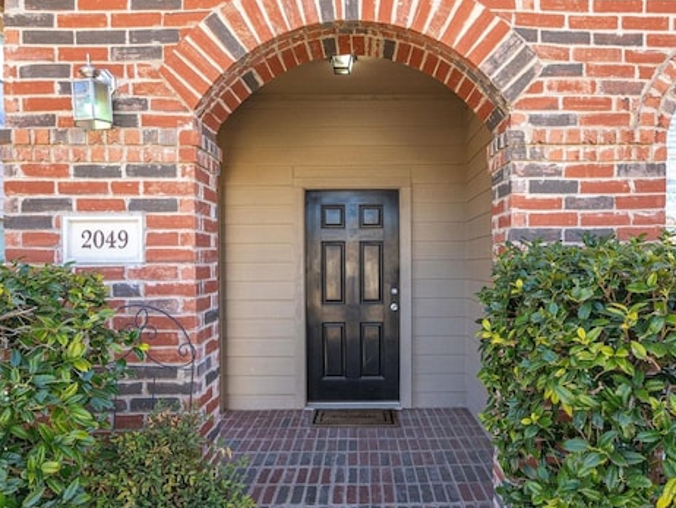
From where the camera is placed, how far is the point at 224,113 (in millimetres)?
2773

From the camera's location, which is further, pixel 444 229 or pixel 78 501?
pixel 444 229

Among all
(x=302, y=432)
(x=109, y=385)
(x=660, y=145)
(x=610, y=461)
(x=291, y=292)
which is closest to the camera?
(x=610, y=461)

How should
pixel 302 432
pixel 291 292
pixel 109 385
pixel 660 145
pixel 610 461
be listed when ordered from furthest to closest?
1. pixel 291 292
2. pixel 302 432
3. pixel 660 145
4. pixel 109 385
5. pixel 610 461

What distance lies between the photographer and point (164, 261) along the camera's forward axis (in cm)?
250

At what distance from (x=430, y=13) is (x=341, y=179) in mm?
2336

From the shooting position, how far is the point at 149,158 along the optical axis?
2.51m

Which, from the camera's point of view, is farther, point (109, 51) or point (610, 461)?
point (109, 51)

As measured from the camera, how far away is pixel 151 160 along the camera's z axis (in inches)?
98.8

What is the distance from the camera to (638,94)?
7.98 ft

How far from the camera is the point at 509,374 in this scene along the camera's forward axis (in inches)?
82.5

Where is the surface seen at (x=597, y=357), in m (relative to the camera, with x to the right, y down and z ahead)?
(0.82, 0.33, 1.52)

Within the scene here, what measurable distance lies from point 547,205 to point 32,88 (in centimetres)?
259

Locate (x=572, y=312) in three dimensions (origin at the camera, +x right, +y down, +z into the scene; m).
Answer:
(0.86, 0.22, 1.78)

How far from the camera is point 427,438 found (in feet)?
12.3

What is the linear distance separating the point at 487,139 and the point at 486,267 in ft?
3.19

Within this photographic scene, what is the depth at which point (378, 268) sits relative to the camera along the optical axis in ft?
15.6

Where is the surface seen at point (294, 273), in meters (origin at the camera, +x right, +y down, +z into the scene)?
(-0.40, 0.18, 4.72)

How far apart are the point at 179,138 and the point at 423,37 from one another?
130 cm

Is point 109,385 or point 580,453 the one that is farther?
point 109,385

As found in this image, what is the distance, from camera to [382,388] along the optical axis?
4.66m

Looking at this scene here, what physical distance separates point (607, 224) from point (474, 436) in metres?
2.06

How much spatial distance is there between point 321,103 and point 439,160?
1224 mm
